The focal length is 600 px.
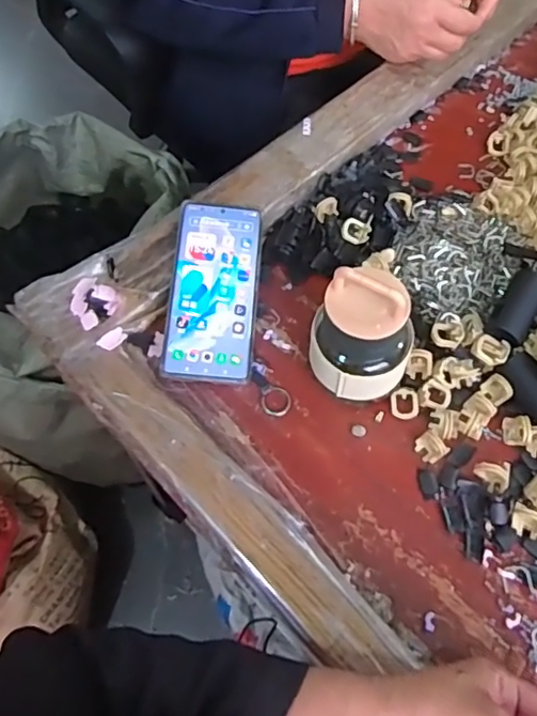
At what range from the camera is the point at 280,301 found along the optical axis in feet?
1.816

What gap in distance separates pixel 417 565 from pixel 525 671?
8.9 cm

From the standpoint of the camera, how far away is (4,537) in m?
0.842

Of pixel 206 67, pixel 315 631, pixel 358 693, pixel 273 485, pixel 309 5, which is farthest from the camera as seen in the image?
pixel 206 67

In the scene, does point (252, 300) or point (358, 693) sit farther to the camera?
point (252, 300)

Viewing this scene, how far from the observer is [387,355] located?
45.7 cm

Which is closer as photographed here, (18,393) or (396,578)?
(396,578)

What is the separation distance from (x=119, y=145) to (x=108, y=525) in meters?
0.705

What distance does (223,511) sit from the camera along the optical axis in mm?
453

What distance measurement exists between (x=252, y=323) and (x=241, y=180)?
15.6cm

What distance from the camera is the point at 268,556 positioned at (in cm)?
44.1

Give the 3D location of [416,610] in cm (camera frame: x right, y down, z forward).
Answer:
(10.2, 17.2, 43.4)

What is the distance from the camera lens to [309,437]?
0.490 meters

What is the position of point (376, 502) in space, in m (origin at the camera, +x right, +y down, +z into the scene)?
(0.082, 0.108, 0.468)

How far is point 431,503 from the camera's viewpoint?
0.465m

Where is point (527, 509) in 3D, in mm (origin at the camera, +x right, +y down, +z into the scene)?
(190, 109, 452)

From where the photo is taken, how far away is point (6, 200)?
37.31 inches

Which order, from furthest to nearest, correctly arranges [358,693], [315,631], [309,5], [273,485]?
[309,5]
[273,485]
[315,631]
[358,693]

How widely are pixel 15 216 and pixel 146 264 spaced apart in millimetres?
552

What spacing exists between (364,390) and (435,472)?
8.2 cm

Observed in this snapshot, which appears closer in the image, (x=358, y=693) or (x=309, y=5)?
(x=358, y=693)

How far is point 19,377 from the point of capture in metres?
0.696

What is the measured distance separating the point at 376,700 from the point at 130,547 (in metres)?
0.871
